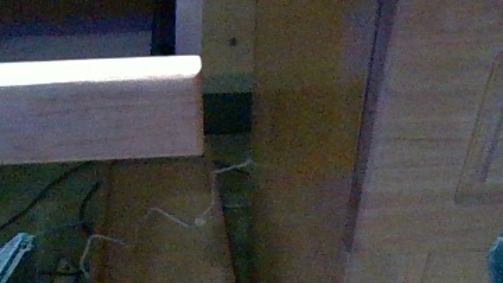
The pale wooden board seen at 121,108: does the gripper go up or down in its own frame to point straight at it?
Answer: down
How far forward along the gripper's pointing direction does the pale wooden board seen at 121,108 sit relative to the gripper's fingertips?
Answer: 14.9 cm
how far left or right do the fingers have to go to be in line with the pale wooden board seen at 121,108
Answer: 5.0 cm to the left
